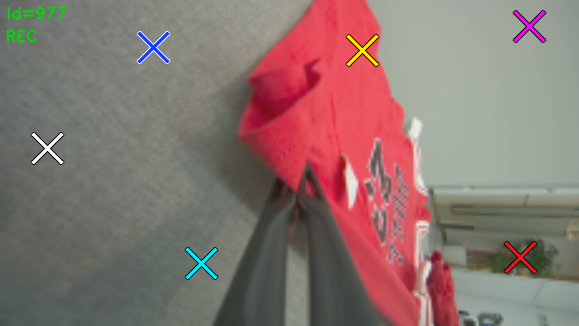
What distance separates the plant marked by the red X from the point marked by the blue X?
~193.5 inches.
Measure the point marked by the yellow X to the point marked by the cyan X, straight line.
~8.9 inches.
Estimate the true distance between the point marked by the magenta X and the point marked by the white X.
~30.9 inches.
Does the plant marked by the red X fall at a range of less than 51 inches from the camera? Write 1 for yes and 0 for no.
0
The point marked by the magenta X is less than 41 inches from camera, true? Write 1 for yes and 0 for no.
1
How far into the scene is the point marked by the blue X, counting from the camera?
~3.3 inches.
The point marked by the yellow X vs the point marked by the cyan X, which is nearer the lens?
The point marked by the cyan X.
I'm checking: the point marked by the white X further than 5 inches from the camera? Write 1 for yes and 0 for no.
0
